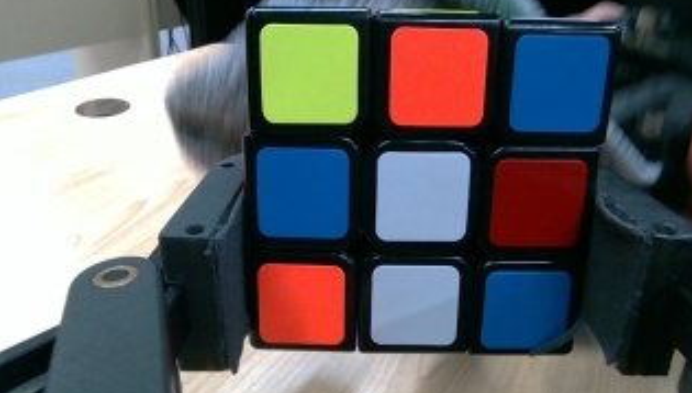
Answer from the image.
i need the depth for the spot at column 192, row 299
It's about 7.7 centimeters away.
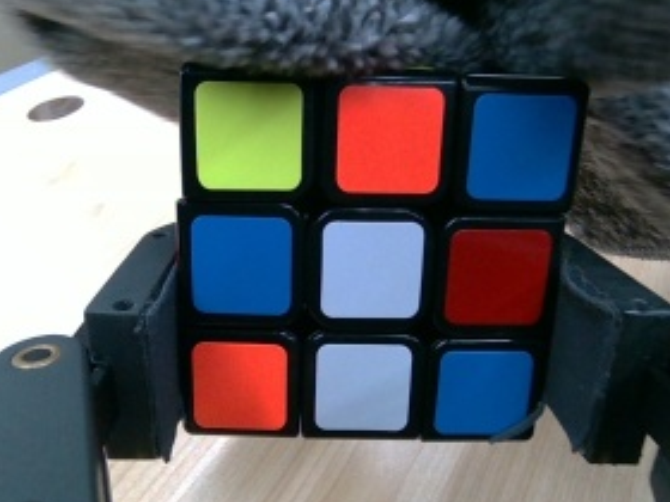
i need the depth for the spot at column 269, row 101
It's about 7.9 centimeters away.
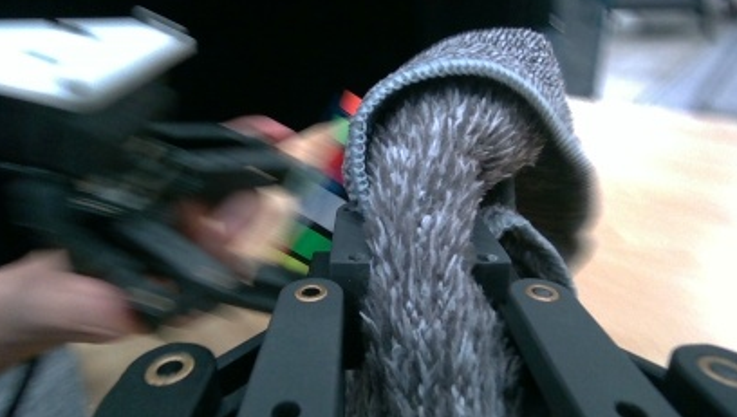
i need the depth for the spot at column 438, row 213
It's about 8.3 centimeters away.
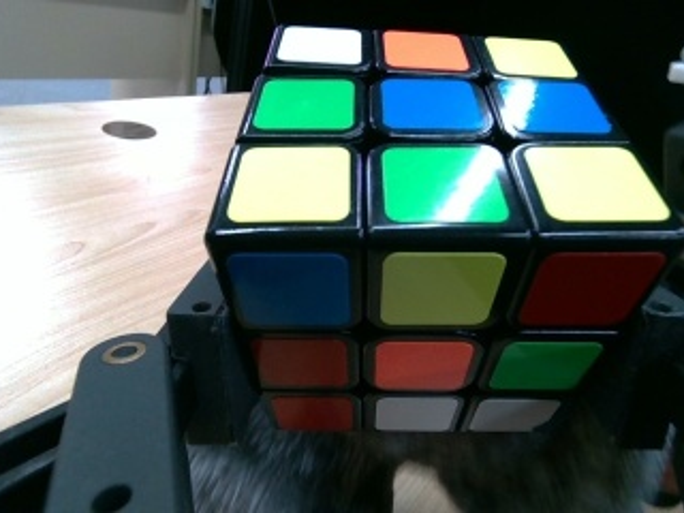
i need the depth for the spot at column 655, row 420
It's about 7.7 centimeters away.
